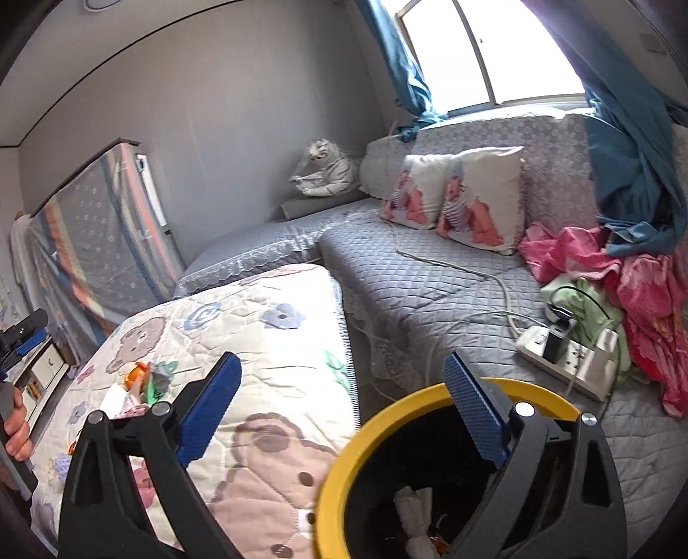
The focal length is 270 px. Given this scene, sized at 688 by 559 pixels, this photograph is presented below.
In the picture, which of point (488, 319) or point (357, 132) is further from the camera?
point (357, 132)

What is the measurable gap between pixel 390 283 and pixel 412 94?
148.1cm

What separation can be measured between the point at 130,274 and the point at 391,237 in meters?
2.036

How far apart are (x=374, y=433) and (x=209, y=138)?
257.7cm

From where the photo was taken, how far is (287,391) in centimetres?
29.5

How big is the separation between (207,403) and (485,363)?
1.431ft

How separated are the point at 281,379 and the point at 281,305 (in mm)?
185

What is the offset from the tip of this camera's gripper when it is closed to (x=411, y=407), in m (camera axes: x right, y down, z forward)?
(0.071, 0.101, 0.125)

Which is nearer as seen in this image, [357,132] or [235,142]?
[235,142]

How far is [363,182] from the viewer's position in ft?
7.153

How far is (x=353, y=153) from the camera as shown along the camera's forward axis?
2313mm

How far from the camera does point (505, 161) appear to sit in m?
0.699

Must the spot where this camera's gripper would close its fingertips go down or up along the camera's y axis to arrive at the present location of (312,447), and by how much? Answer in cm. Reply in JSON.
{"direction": "down", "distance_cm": 14.0}

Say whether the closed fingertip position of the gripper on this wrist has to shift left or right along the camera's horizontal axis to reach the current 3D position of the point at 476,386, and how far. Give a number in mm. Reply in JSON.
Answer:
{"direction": "right", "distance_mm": 48}

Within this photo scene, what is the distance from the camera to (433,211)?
1.113 m

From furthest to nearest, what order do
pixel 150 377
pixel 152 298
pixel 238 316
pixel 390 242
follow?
pixel 152 298, pixel 390 242, pixel 238 316, pixel 150 377

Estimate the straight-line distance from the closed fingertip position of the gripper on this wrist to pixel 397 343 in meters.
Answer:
0.538

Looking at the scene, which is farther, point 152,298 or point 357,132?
point 357,132

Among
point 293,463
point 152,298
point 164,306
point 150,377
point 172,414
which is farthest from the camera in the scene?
point 152,298

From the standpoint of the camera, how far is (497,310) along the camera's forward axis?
49.7 centimetres

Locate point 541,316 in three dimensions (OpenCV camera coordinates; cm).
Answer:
(40.9, 7.7, 43.2)

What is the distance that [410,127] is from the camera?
151.9 centimetres

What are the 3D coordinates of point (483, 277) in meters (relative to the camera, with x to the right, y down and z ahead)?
(0.379, -0.004, 0.653)

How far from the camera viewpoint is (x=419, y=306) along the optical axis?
0.611 meters

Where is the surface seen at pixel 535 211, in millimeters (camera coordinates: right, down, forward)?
(664, -236, 717)

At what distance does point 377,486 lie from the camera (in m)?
0.232

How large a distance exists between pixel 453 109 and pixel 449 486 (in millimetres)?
2068
